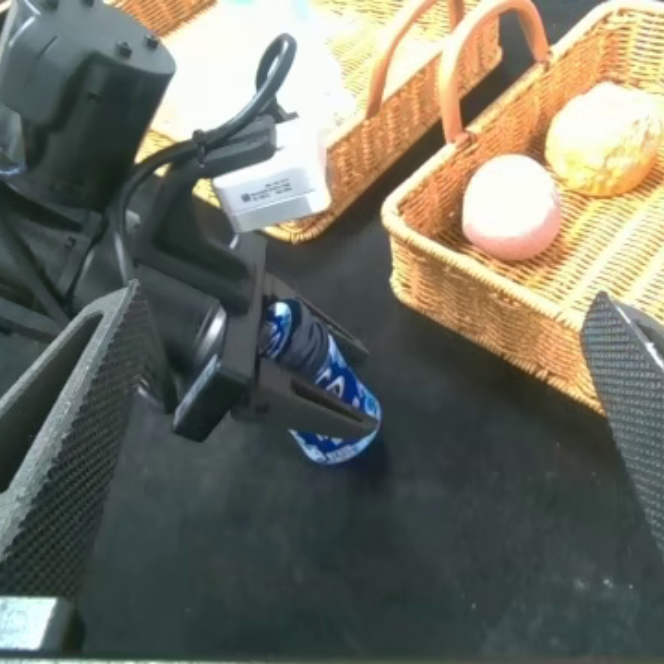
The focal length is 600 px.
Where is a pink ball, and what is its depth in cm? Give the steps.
Pixel: (511, 194)
Edge pixels: (511, 155), (511, 259)
Span in pixels = 259 - 155 = 104 px
Real span ~ 6.7 cm
Depth = focal length * real span / span in pixels = 600 * 6.7 / 104 = 38.7 cm
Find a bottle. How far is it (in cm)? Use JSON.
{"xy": [297, 343], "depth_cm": 28.6}
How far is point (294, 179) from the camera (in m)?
0.221
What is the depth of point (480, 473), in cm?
33.6
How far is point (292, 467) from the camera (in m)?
0.359
